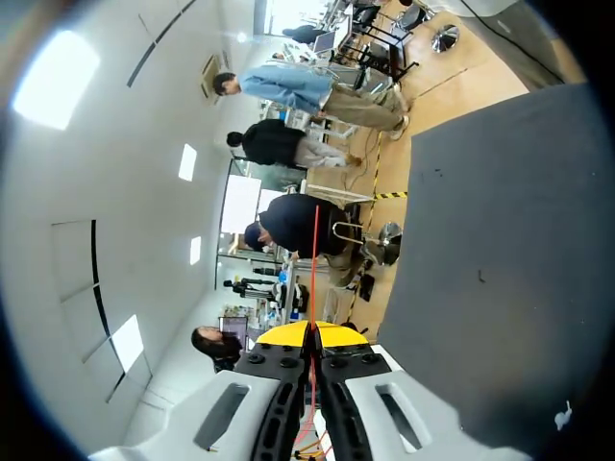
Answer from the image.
How much further away from here is pixel x=192, y=175 than pixel x=446, y=355 in metres? -> 3.05
Identify the one closer to the camera: pixel x=204, y=247 or pixel x=362, y=298. -> pixel x=362, y=298
quick q: pixel x=219, y=200 farther from cam than pixel x=159, y=170? True or false? -> True.
Work out how far pixel x=209, y=95 is from the camera's viewpoint. [metres] -> 2.70
If you measured straight from pixel x=362, y=298 to pixel x=219, y=200 with a ruler, what would you get in metres? -> 4.62
Please give distance of pixel x=209, y=95 from pixel x=204, y=247. [metres] -> 3.66
